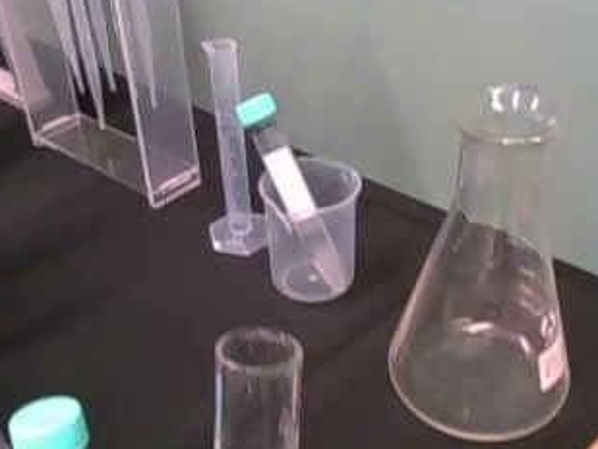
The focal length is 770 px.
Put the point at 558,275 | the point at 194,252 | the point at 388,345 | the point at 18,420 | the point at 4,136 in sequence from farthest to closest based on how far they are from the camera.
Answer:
1. the point at 4,136
2. the point at 194,252
3. the point at 558,275
4. the point at 388,345
5. the point at 18,420

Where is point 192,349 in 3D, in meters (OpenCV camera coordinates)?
(-0.061, 0.070, 0.428)

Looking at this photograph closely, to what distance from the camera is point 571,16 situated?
2.250ft

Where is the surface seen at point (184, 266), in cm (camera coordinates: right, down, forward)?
(-7.4, 2.7, 48.9)

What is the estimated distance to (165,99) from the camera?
51.7 cm

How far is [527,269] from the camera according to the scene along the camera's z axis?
33.0 centimetres

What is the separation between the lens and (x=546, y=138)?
29.8 cm

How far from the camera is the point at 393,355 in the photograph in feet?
1.276

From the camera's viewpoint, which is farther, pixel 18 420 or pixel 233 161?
pixel 233 161

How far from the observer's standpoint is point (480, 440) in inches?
14.34

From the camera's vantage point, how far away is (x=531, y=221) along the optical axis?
319 millimetres

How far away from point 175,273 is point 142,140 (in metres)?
0.099

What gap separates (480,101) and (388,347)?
16.0cm

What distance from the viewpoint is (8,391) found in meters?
0.405

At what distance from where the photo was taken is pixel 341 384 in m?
0.401

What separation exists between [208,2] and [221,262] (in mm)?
645

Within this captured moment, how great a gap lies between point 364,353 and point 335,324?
0.028 metres

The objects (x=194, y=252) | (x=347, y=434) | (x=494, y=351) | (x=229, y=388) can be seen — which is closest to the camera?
(x=229, y=388)

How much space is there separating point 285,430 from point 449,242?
19.4 centimetres

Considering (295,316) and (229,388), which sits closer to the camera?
(229,388)

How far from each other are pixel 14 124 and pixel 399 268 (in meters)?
0.379

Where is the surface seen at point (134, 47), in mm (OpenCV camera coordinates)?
(-106, -114, 481)

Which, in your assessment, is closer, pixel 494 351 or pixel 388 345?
pixel 494 351
